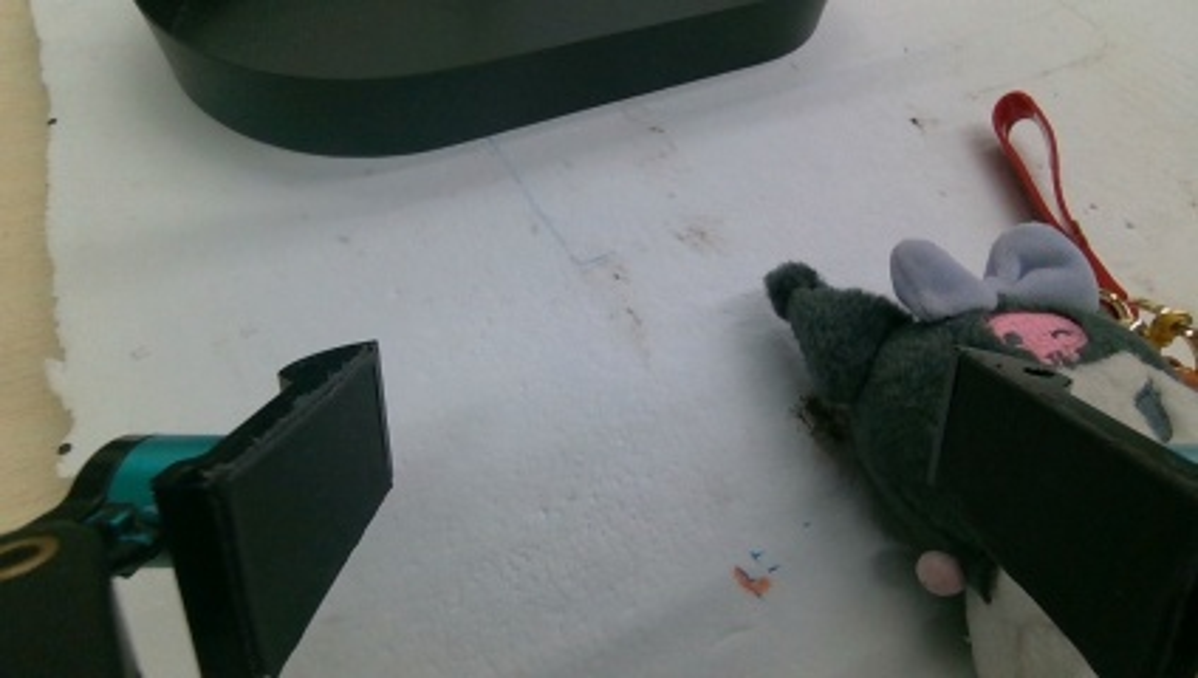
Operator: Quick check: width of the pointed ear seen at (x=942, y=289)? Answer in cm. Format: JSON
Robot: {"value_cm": 2.2}
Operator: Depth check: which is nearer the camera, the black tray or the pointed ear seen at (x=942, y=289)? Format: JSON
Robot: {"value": "pointed ear"}
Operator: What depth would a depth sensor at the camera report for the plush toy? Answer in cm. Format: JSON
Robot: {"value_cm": 14.0}
